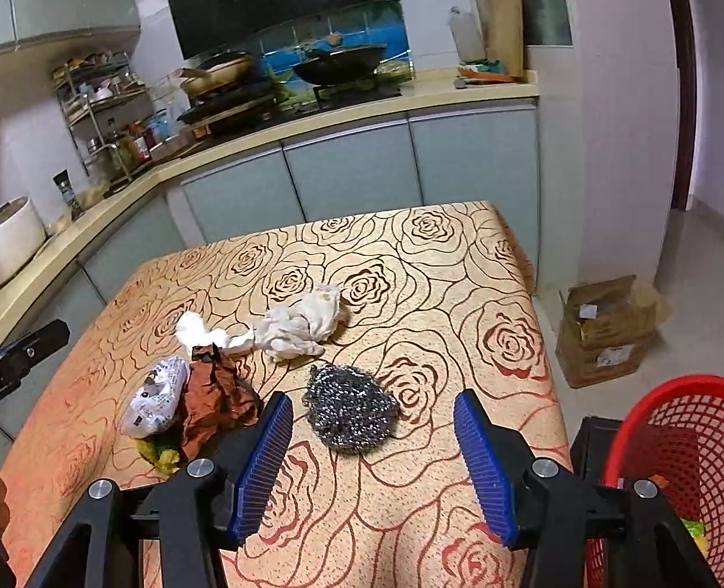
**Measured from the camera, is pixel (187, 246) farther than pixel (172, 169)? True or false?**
true

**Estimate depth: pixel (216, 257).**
~21.4 inches

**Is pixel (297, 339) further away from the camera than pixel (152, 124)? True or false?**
false

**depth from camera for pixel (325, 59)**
~35.1 inches

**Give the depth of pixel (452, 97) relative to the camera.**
~33.8 inches

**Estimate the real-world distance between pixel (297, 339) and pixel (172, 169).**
~38.1 inches

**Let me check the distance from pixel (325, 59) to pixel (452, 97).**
~15.2 inches

